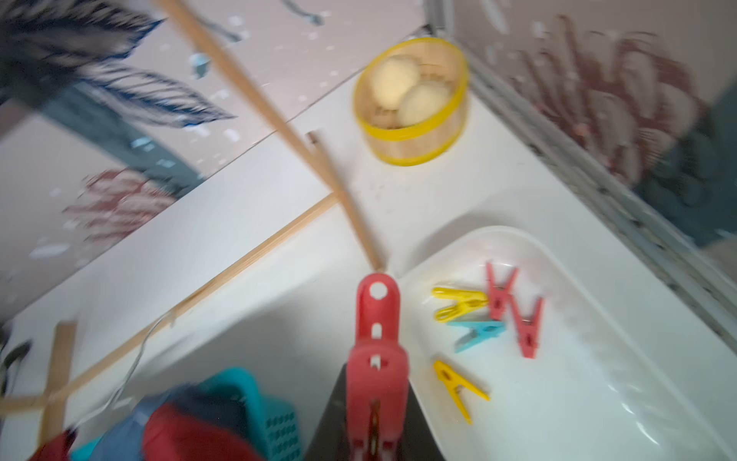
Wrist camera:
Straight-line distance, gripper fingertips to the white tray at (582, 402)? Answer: Approximately 9.6 in.
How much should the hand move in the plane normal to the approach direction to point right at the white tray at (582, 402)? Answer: Right: 7.2 in, then down: 5.5 in.
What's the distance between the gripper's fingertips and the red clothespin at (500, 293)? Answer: Approximately 8.6 in.
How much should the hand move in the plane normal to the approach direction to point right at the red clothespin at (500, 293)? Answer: Right: 5.3 in, then down: 3.5 in.
